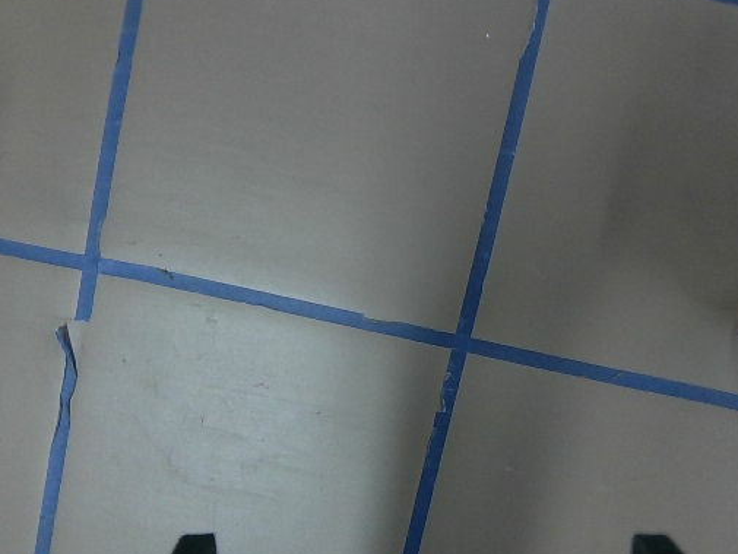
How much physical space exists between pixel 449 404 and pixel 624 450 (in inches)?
4.59

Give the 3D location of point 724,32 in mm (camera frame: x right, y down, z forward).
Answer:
(213, -146, 410)

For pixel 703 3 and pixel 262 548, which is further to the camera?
pixel 262 548

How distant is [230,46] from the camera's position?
1.379 ft

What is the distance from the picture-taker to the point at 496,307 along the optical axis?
0.427m

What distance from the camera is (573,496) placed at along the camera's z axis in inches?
17.08

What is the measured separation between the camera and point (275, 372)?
43.4 cm

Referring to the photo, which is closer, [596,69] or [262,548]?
[596,69]

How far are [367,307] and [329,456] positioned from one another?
101mm

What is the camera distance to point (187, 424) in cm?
43.9

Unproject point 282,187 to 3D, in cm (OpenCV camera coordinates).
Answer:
(-5.4, -5.6, 42.6)

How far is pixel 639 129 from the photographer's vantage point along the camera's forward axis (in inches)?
16.37

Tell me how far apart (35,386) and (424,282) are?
263mm

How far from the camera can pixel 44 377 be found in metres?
0.440

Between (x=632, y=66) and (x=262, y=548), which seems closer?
(x=632, y=66)

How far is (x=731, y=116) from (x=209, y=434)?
38.2cm

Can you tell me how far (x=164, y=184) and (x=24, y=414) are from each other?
179mm

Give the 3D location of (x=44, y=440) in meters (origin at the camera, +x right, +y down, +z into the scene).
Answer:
(-0.215, 0.108, 0.443)

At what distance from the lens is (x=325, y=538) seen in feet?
1.449

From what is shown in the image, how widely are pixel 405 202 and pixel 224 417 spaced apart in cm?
18.2

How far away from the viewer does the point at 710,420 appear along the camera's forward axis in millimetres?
427
